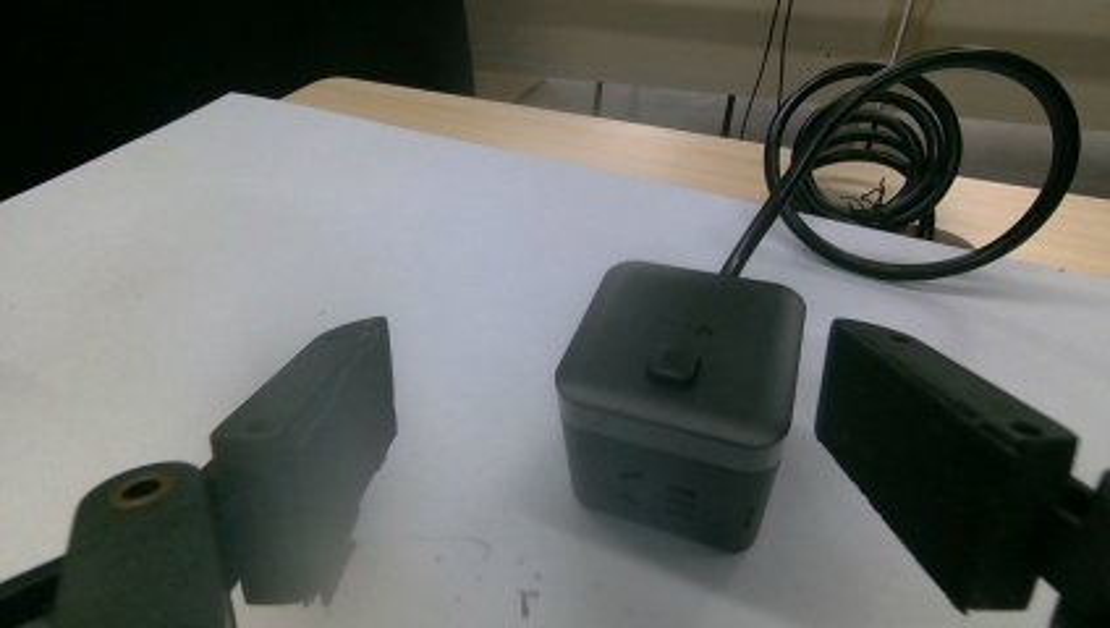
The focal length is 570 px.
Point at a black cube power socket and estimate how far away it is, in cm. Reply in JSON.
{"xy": [681, 399], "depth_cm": 14.0}
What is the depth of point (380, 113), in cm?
48.4
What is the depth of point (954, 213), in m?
0.308
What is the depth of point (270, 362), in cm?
24.8
